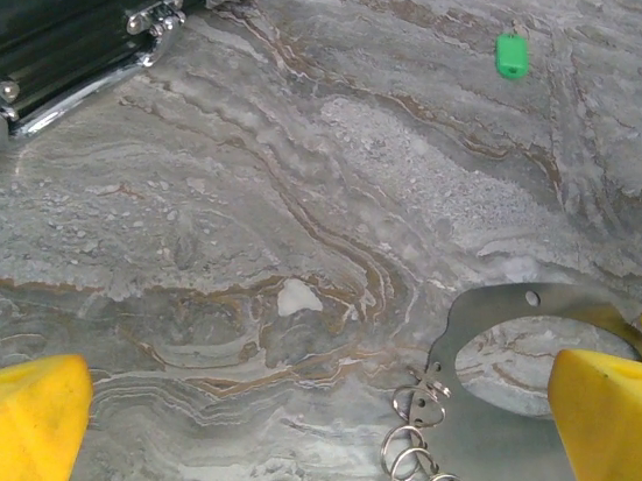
> How far off is the green key from whoever took this picture, in meters?
0.347 meters.
> The green key: how wide, in meters?
0.024 meters.
